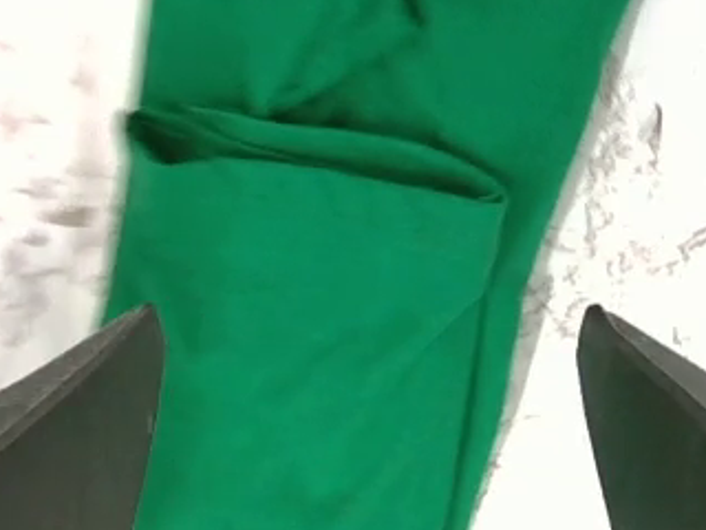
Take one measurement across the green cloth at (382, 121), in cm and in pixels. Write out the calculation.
Actual size: about 16.1 cm
Edges: (147, 46), (561, 179)
Size in pixels = sqrt((561 - 147)^2 + (179 - 46)^2) = 435 px
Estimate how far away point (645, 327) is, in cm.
28.6
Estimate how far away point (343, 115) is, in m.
0.30
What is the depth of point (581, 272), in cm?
29.2
